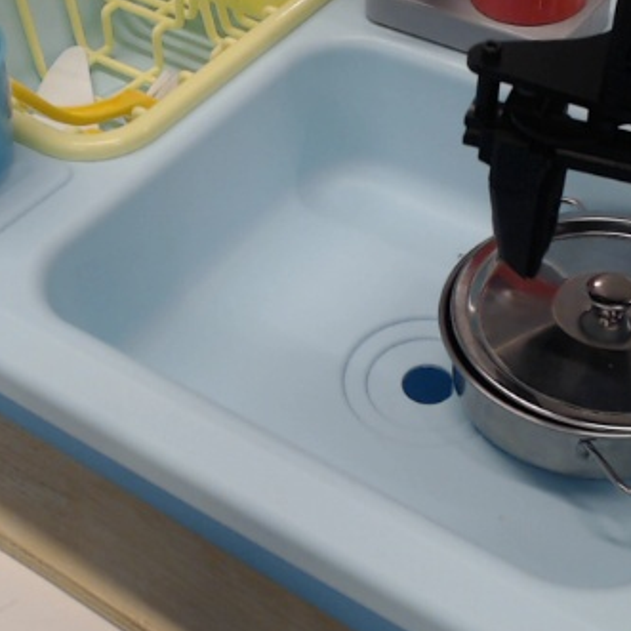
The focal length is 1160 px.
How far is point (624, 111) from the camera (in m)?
0.29
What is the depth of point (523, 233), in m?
0.33
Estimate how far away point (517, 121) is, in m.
0.31
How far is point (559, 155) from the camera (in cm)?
31.4
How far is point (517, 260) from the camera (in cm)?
33.4
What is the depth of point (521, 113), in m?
0.31
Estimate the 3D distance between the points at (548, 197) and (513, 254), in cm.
1.9
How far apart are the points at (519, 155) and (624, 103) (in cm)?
3.2
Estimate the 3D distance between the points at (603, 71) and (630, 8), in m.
0.03
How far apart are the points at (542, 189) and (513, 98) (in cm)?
2.6
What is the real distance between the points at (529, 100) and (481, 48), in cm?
1.9
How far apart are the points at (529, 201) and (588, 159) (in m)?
0.02
